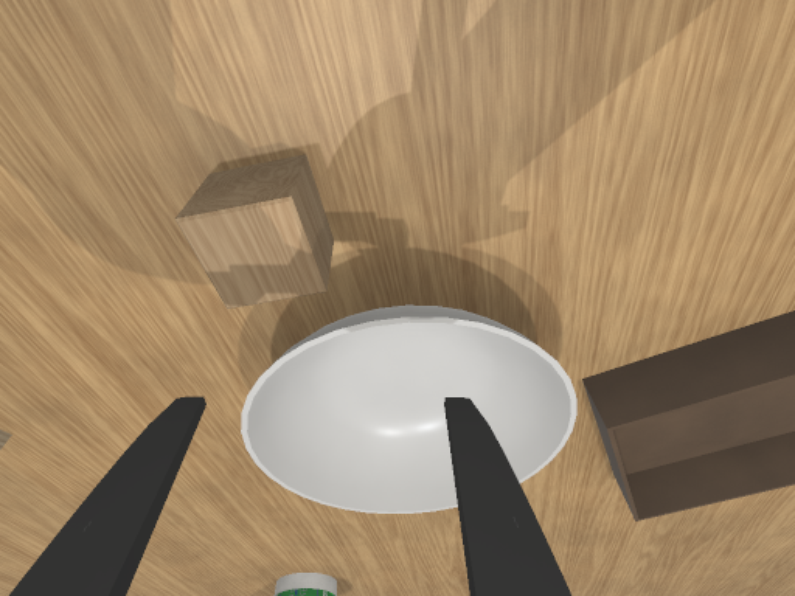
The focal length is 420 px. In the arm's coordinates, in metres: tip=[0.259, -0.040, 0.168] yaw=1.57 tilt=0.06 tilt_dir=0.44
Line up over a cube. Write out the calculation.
Cube: at (261, 232)
Going straight down, the gripper lands at: (341, 253)
Offset right in the image ≈ -0.024 m
Offset up in the image ≈ 0.036 m
Image right, in the arm's axes = (cos(yaw), sin(yaw)) = (cos(1.57), sin(1.57)) = (0.001, 1.000)
Image up, in the arm's axes = (-sin(yaw), cos(yaw)) = (-1.000, 0.001)
Move = offset right · image right + offset up · image up = -0.024 · (0.001, 1.000) + 0.036 · (-1.000, 0.001) = (-0.036, -0.024) m
Target = tip + move = (0.259, -0.040) + (-0.036, -0.024) = (0.223, -0.064) m
Length of the move = √((-0.036)² + (-0.024)²) = 0.043 m
Lined up before the move (within 0.02 m)? 0.043 ≥ 0.02, so no
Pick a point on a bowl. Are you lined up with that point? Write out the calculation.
Bowl: at (390, 412)
Going straight down, the gripper lands at: (341, 253)
Offset right in the image ≈ 0.025 m
Offset up in the image ≈ -0.122 m
Image right, in the arm's axes = (cos(yaw), sin(yaw)) = (cos(1.57), sin(1.57)) = (0.001, 1.000)
Image up, in the arm's axes = (-sin(yaw), cos(yaw)) = (-1.000, 0.001)
Move = offset right · image right + offset up · image up = 0.025 · (0.001, 1.000) + (-0.122) · (-1.000, 0.001) = (0.122, 0.025) m
Target = tip + move = (0.259, -0.040) + (0.122, 0.025) = (0.381, -0.015) m
Length of the move = √(0.122² + 0.025²) = 0.125 m
Lined up (within 0.02 m)? 0.125 ≥ 0.02, so no
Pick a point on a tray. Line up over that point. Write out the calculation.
Tray: at (705, 435)
Going straight down, the gripper lands at: (341, 253)
Offset right in the image ≈ 0.263 m
Offset up in the image ≈ -0.161 m
Image right, in the arm's axes = (cos(yaw), sin(yaw)) = (cos(1.57), sin(1.57)) = (0.001, 1.000)
Image up, in the arm's axes = (-sin(yaw), cos(yaw)) = (-1.000, 0.001)
Move = offset right · image right + offset up · image up = 0.263 · (0.001, 1.000) + (-0.161) · (-1.000, 0.001) = (0.161, 0.263) m
Target = tip + move = (0.259, -0.040) + (0.161, 0.263) = (0.420, 0.223) m
Length of the move = √(0.161² + 0.263²) = 0.308 m
Lined up before the move (within 0.02 m)? 0.308 ≥ 0.02, so no
